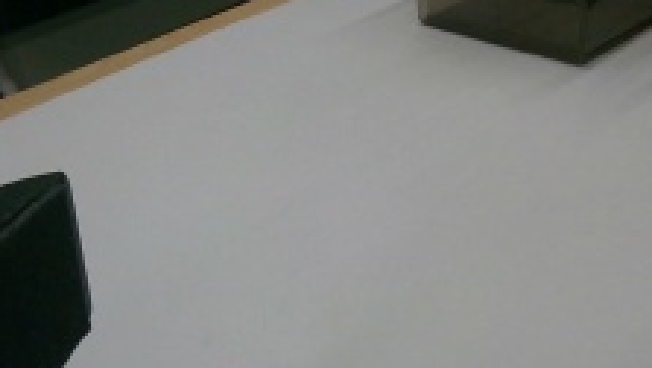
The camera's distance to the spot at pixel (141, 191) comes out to 33 cm.
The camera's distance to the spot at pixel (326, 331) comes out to 23 cm.
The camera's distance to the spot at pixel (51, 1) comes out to 170 cm.
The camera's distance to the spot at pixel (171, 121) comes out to 40 cm.
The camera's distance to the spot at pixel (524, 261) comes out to 24 cm.
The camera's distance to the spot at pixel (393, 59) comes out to 42 cm.
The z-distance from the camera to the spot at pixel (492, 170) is 29 cm.
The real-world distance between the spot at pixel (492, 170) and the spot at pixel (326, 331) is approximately 12 cm.
